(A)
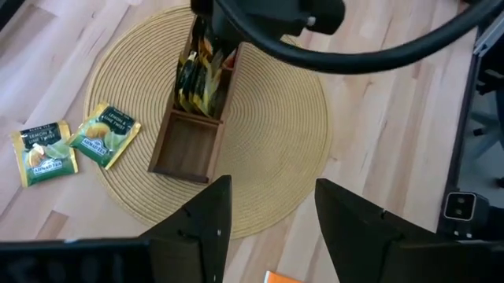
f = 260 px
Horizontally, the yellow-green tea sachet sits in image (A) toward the left.
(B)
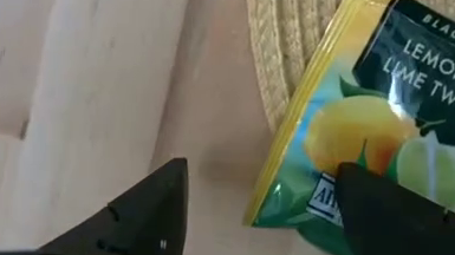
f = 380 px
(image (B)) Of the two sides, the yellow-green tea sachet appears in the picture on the right.
